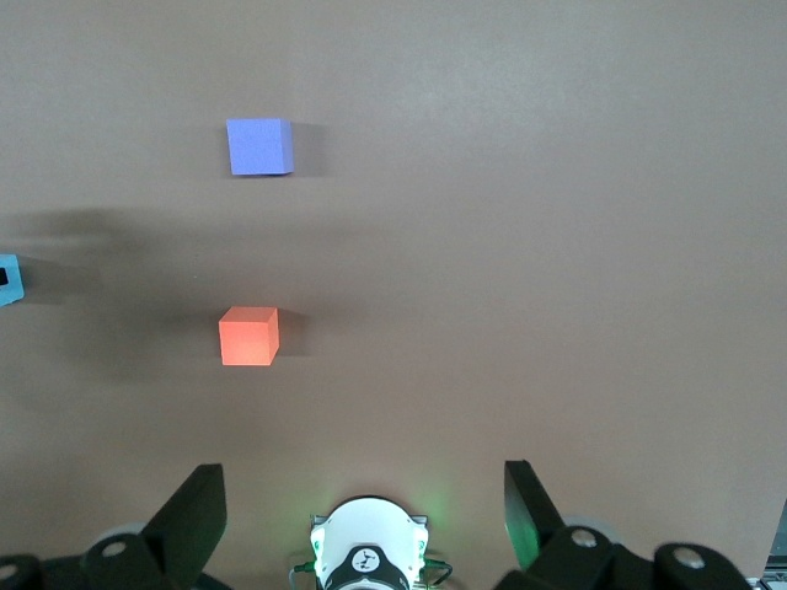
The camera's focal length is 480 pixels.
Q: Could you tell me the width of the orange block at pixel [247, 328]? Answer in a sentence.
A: It's about 7.2 cm across.
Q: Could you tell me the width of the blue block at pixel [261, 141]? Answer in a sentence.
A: It's about 7.0 cm across.
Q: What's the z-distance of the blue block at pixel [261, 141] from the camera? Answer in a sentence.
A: The camera is 53.3 cm from the blue block at pixel [261, 141].
